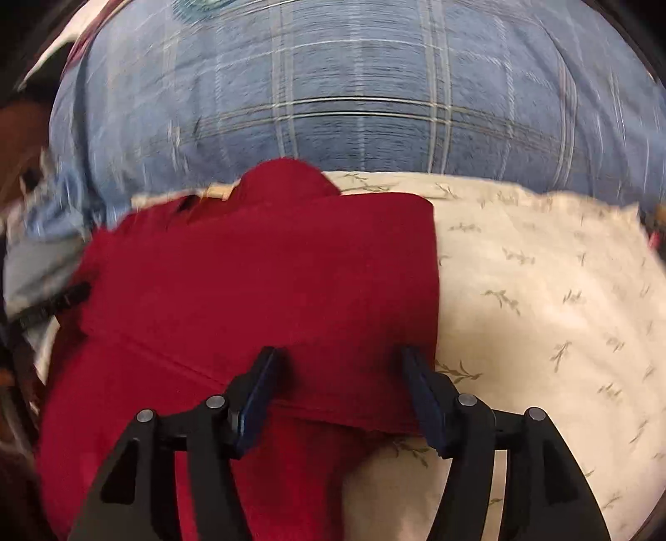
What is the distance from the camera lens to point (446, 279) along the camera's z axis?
0.149 meters

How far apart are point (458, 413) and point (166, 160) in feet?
1.237

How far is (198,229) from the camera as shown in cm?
16.8

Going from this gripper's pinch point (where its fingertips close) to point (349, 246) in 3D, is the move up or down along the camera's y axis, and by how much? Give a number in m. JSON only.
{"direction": "up", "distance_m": 0.058}

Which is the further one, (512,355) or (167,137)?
(167,137)

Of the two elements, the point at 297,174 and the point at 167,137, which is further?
the point at 167,137

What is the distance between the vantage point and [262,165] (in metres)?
0.211

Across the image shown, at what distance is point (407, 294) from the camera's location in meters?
0.127

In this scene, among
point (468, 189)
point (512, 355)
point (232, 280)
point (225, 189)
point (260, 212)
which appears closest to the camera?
point (512, 355)

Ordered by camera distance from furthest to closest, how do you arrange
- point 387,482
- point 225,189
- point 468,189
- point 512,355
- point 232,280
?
1. point 225,189
2. point 468,189
3. point 232,280
4. point 512,355
5. point 387,482

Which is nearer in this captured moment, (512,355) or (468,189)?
(512,355)

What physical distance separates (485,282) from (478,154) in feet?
0.515

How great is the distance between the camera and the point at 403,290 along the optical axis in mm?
127

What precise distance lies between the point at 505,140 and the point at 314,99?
199 mm

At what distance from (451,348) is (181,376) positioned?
0.469 feet

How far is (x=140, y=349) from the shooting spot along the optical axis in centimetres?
12.0

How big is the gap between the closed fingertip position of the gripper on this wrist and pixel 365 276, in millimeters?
43

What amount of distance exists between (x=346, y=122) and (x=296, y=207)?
0.405 feet

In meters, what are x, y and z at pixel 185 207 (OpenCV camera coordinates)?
(-0.178, -0.091, 0.252)

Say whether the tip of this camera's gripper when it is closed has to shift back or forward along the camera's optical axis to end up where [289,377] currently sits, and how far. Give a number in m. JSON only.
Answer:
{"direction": "back", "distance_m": 0.022}

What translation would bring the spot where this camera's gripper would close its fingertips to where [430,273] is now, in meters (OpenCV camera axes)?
(0.050, -0.043, 0.005)

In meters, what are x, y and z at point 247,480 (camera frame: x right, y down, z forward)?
(-0.039, 0.084, 0.081)

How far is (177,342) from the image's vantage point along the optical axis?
4.77 inches

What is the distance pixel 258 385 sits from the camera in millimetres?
84

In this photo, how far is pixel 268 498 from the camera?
0.077 meters

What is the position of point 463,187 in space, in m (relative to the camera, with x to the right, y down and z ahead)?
(0.122, -0.095, 0.216)

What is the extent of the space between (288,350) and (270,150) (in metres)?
0.222
